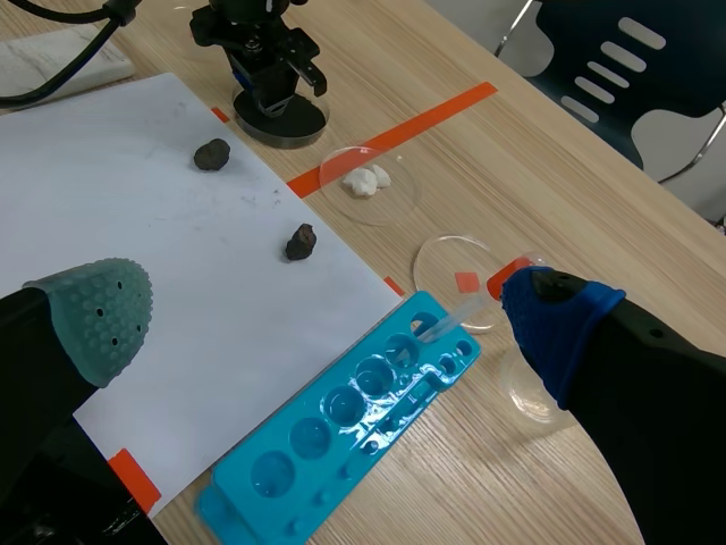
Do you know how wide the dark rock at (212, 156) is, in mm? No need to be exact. Around 25 millimetres, I'd say.
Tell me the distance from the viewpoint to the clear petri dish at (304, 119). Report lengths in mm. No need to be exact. Estimated at 407 millimetres.
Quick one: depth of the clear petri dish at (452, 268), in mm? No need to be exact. About 372 millimetres from the camera.
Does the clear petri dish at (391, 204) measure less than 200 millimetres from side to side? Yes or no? yes
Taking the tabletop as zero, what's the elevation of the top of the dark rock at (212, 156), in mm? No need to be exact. Its top is 20 millimetres up.
